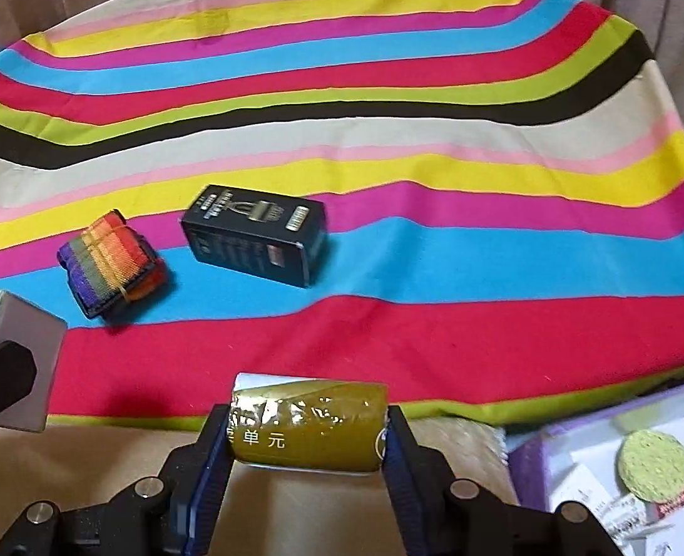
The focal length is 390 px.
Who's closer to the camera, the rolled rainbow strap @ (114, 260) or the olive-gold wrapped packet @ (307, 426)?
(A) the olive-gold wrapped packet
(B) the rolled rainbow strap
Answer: A
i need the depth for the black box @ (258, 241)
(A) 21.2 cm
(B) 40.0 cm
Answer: A
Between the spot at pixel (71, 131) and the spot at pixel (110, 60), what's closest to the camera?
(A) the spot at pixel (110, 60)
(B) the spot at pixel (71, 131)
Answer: B
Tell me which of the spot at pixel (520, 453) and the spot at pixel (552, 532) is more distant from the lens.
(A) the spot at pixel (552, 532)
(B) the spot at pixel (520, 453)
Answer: B
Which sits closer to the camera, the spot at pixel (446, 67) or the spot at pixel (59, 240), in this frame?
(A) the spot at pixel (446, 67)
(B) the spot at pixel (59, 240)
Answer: B
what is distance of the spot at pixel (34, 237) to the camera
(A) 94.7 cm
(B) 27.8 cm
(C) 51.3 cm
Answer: B
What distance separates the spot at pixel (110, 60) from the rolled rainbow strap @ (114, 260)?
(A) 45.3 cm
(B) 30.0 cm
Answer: A
